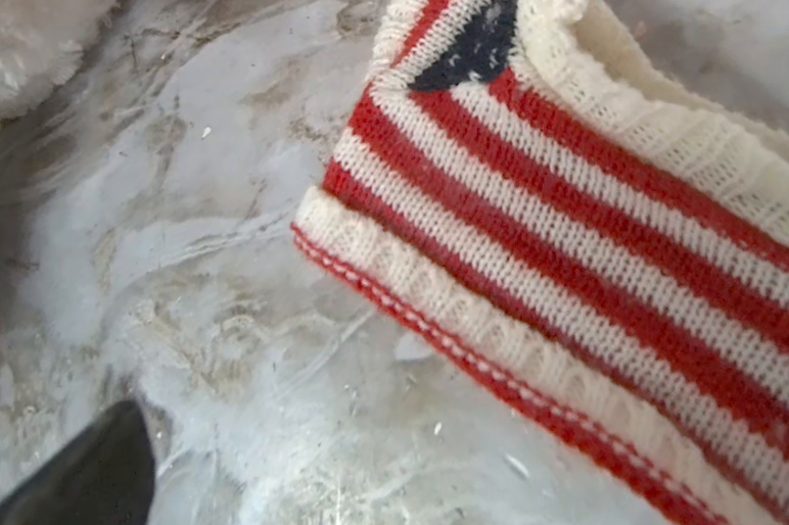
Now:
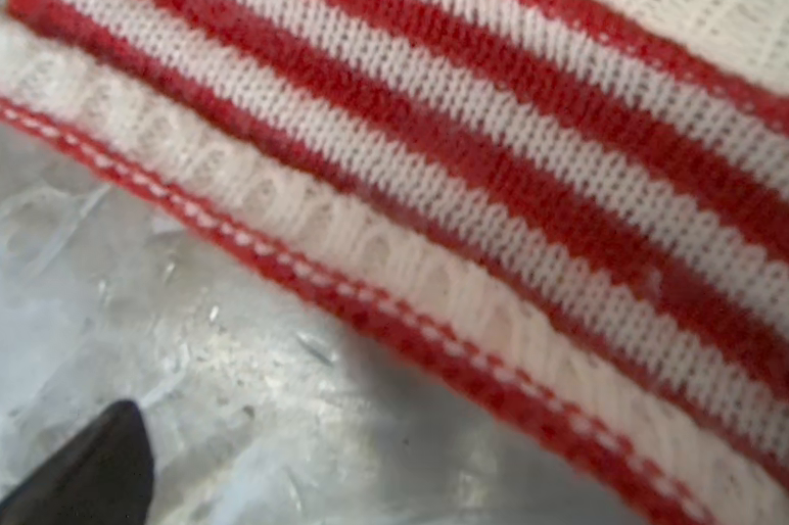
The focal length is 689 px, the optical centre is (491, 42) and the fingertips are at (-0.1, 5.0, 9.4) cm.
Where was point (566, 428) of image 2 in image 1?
out of view
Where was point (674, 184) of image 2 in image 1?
out of view
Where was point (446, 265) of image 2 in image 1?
[626, 401]
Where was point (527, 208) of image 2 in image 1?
[685, 366]
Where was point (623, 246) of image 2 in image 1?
[758, 403]
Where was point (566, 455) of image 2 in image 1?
out of view
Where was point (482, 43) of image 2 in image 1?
[653, 239]
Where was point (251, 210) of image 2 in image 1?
[486, 346]
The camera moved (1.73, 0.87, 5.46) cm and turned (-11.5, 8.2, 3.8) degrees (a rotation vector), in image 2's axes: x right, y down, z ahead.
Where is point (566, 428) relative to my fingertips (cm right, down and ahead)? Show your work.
In image 1: out of view, so can't triangulate
Depth ≈ 9.0 cm
Right of the camera ≈ 1.0 cm
Down from the camera ≈ 4.7 cm
From the fingertips = (right, down, depth) − fingertips = (1.0, 4.7, 9.0) − (-0.1, 5.0, 9.4) = (1.1, -0.3, -0.4) cm
Would closing now pinch that exact spot? yes
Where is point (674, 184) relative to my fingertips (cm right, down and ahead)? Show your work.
In image 1: out of view, so can't triangulate
Depth ≈ 9.8 cm
Right of the camera = (x − centre x) × depth / focal length = (674 − 491) × 9.8 / 689 = 2.6 cm
Down from the camera = (y − centre y) × depth / focal length = (184 − 42) × 9.8 / 689 = 2.0 cm
From the fingertips = (right, down, depth) − fingertips = (2.6, 2.0, 9.8) − (-0.1, 5.0, 9.4) = (2.7, -3.0, 0.4) cm
Would closing now pinch that exact spot? no
